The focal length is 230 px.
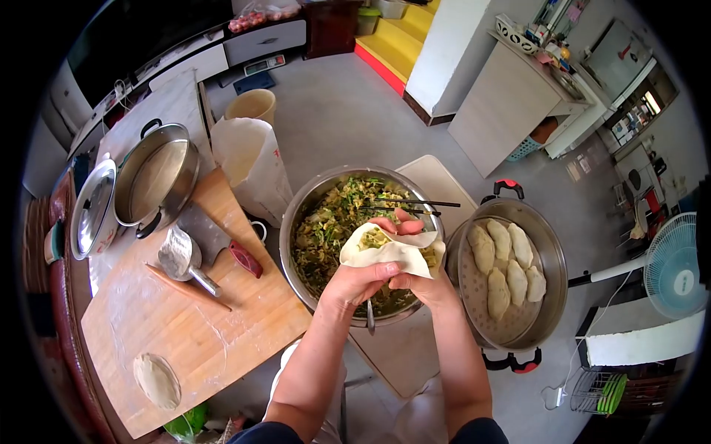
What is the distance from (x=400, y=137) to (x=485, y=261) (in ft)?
3.264

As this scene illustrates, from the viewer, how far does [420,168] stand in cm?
65.2

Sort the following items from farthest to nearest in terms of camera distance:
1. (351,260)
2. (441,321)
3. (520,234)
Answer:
(520,234) → (441,321) → (351,260)

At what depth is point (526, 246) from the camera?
1.523ft

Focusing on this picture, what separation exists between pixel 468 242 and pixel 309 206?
0.378 metres

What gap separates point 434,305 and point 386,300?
171 millimetres

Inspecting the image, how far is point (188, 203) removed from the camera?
1.540 ft

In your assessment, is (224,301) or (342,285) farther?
(224,301)

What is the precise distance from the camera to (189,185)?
0.469 meters

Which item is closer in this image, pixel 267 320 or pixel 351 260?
pixel 351 260

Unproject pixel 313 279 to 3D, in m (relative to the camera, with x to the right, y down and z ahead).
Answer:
(-0.112, 0.097, 0.449)

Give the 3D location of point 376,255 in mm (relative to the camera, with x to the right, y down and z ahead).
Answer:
(10, 29, 285)

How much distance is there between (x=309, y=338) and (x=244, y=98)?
1160 mm

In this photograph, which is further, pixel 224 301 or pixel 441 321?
pixel 224 301

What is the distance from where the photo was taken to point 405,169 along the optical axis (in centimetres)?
64.4

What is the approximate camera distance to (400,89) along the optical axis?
1.316m

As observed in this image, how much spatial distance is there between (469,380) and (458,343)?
0.071 metres

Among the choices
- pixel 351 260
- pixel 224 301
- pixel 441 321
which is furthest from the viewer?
pixel 224 301

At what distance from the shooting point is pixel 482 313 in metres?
0.449

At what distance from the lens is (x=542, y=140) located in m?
1.046

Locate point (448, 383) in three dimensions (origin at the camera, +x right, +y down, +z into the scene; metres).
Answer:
(0.137, 0.257, 0.308)

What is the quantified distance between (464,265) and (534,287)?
20.5 centimetres

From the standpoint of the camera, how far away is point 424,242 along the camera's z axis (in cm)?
29.6
